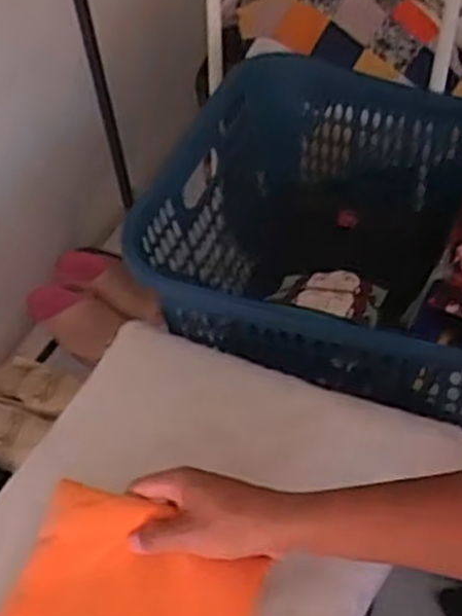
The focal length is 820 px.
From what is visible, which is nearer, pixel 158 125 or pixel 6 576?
pixel 6 576

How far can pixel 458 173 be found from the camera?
3.610 ft

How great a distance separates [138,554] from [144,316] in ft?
2.889

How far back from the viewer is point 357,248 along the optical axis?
1167mm

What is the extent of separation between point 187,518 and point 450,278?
0.462 m

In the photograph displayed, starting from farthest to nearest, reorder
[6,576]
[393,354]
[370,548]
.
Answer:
[393,354] > [6,576] > [370,548]

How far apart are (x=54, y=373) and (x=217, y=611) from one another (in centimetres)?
83.3

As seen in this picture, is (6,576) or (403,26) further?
(403,26)

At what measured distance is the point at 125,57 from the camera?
1774 mm

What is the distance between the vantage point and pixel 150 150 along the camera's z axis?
2044mm

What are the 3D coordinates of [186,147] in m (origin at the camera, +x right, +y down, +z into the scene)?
(-0.050, -0.184, 1.010)

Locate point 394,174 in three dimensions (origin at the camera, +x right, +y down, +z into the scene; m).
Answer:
(0.215, -0.172, 1.099)

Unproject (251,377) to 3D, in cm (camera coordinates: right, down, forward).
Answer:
(2.0, 6.9, 80.1)

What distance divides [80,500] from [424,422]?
0.332m

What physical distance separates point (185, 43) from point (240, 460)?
118.8 cm

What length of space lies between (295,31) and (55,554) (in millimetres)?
861

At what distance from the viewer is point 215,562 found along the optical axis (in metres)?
0.599

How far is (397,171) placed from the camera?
1095 millimetres

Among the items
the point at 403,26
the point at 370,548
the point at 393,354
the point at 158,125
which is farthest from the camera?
the point at 158,125

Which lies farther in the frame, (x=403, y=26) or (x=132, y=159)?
(x=132, y=159)

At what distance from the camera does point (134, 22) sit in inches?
66.21

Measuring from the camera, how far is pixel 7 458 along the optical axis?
1.264 m

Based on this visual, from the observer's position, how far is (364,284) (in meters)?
1.031
